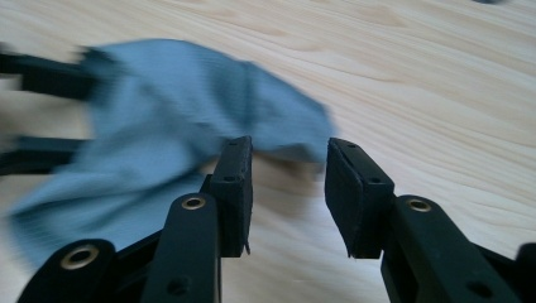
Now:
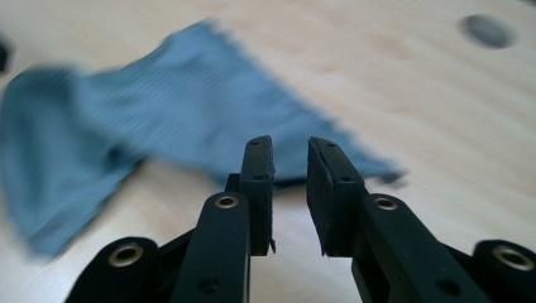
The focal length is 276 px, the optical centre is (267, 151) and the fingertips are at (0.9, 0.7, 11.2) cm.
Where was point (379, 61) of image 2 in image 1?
[366, 33]
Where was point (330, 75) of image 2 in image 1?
[315, 53]
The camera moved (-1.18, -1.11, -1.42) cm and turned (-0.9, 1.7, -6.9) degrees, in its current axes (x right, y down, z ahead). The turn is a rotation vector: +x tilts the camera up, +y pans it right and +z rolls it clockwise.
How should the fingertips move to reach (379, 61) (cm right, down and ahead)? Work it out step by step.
Same point in image 1: (366, 33)
Lens distortion: small
Corrected for the turn = (366, 33) rotated by (0.9, -1.7, 6.9) degrees = (371, 41)
Shift in y = 41 − 61 = -20 px
Pixels from centre = 41 − 151 = -110 px
Depth = (focal length × move down − pixels from centre × move ahead) ÷ shift = (276 × (-1.11) − (-110) × (-1.42)) ÷ (-20) = (-306.36 − 156.2) ÷ (-20) = -462.56 ÷ (-20) = 23.1 cm
Right of the camera = (x − centre x) × depth ÷ focal length = (379 − 267) × 23.1 ÷ 276 = 9.4 cm
Down from the camera = (y − centre y) × depth ÷ focal length = (61 − 151) × 23.1 ÷ 276 = -7.5 cm
Offset = (right, down, depth) − fingertips = (9.4, -7.5, 23.1) − (0.9, 0.7, 11.2) = (8.5, -8.2, 11.9) cm
Between the fingers? no
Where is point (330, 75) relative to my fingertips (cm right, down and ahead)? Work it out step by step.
Same point in image 1: (315, 53)
Lens distortion: small
Corrected for the turn = (315, 53) rotated by (0.9, -1.7, 6.9) degrees = (319, 55)
Shift in y = 55 − 75 = -20 px
Pixels from centre = 55 − 151 = -96 px
Depth = (focal length × move down − pixels from centre × move ahead) ÷ shift = (276 × (-1.11) − (-96) × (-1.42)) ÷ (-20) = (-306.36 − 136.32) ÷ (-20) = -442.68 ÷ (-20) = 22.1 cm
Right of the camera = (x − centre x) × depth ÷ focal length = (330 − 267) × 22.1 ÷ 276 = 5.0 cm
Down from the camera = (y − centre y) × depth ÷ focal length = (75 − 151) × 22.1 ÷ 276 = -6.1 cm
Offset = (right, down, depth) − fingertips = (5.0, -6.1, 22.1) − (0.9, 0.7, 11.2) = (4.1, -6.8, 10.9) cm
Between the fingers? no
